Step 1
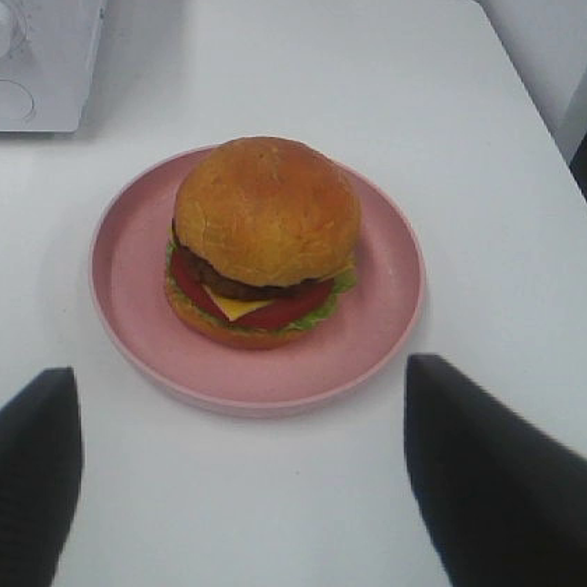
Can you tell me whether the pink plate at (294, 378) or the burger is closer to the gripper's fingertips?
the burger
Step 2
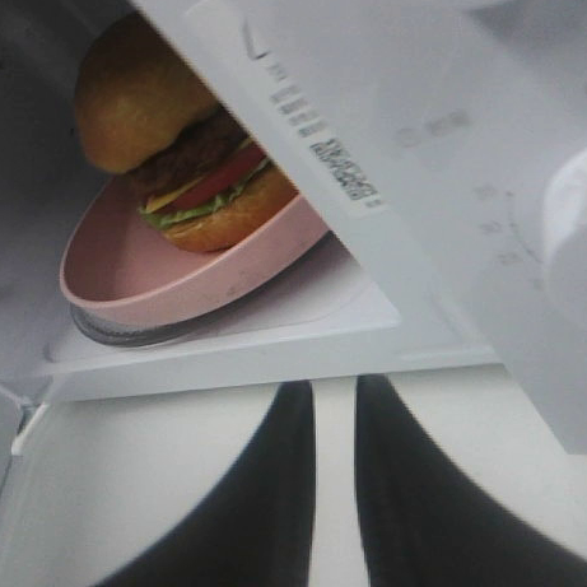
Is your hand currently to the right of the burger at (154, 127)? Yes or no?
yes
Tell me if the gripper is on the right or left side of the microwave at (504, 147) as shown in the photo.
left
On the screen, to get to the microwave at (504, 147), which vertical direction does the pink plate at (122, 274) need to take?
up
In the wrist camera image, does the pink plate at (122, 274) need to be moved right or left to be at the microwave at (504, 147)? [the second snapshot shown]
right
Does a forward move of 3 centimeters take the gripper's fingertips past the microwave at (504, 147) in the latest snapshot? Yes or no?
yes
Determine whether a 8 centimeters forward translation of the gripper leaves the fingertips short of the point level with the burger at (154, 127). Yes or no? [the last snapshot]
yes
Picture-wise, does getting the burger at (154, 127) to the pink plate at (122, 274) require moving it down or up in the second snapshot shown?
down
